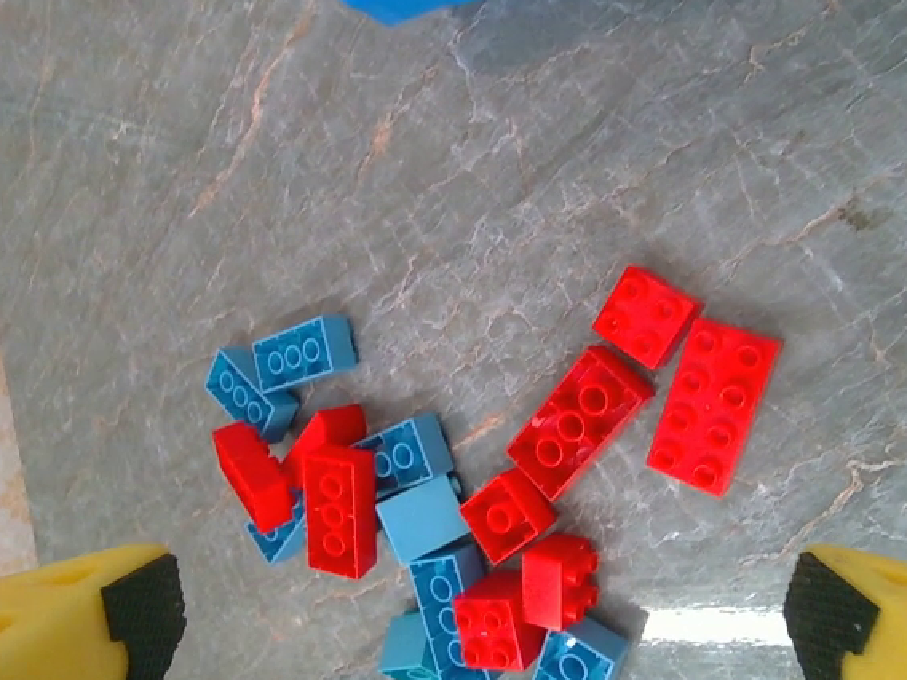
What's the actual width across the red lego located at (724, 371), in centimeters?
3.1 centimeters
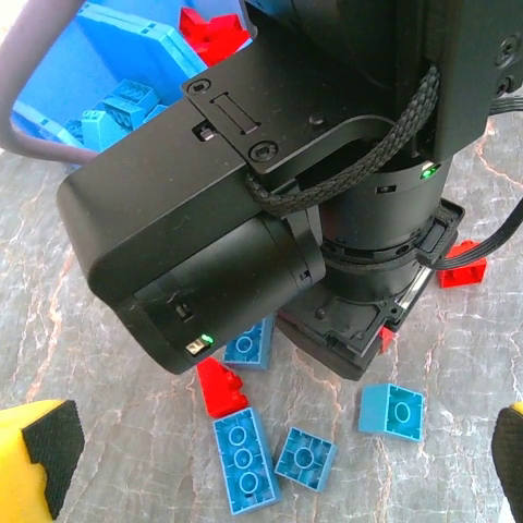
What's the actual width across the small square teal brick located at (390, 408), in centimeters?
4.2 centimeters
